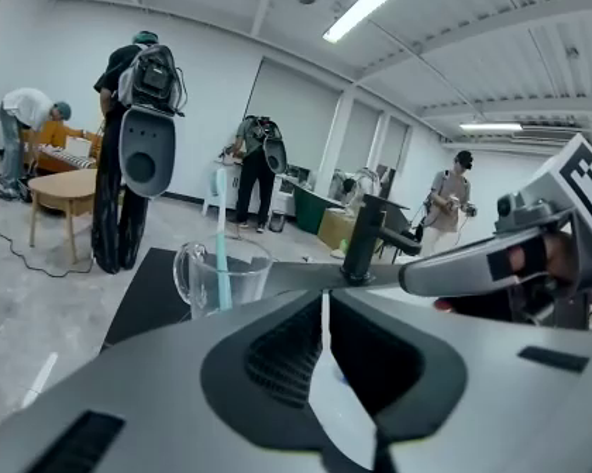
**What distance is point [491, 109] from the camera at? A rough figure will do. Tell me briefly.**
Along the camera's viewing axis, point [491, 109] is 7 ft out.

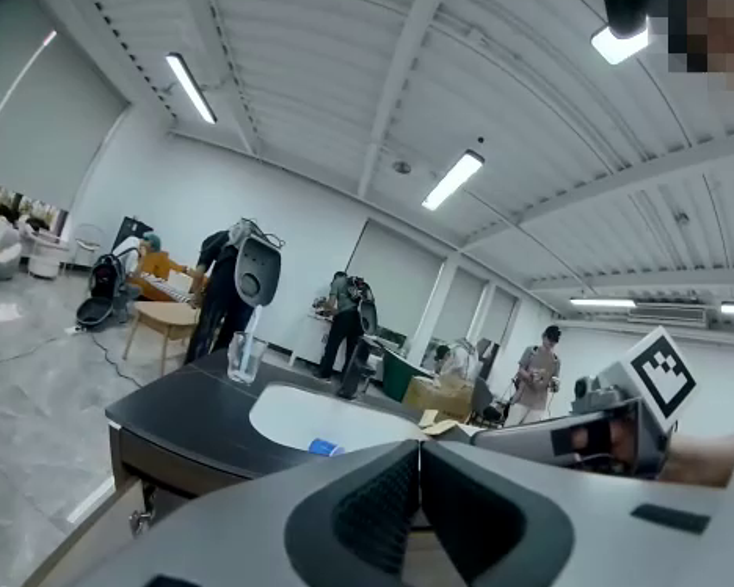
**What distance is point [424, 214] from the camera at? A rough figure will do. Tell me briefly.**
Along the camera's viewing axis, point [424, 214] is 12 ft out.

